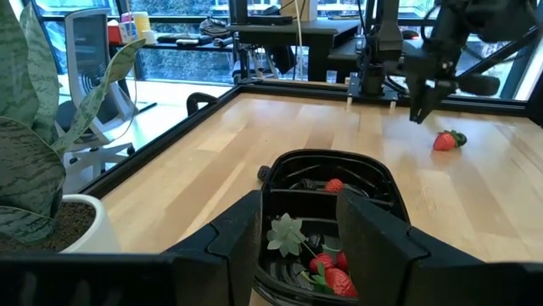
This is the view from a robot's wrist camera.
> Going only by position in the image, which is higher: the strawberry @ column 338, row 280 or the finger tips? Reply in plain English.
In the image, the finger tips appear higher than the strawberry @ column 338, row 280.
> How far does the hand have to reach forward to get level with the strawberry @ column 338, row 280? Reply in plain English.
Along the gripper's pointing direction, the strawberry @ column 338, row 280 lies ahead of the fingertips by 8.4 centimetres.
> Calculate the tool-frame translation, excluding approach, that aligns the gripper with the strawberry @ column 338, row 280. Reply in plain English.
The in-plane displacement from the gripper axis to the strawberry @ column 338, row 280 amounts to 4.3 centimetres to the right and 12.1 centimetres down.
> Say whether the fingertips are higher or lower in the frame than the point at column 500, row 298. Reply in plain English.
In the frame, the fingertips appear higher than the point at column 500, row 298.
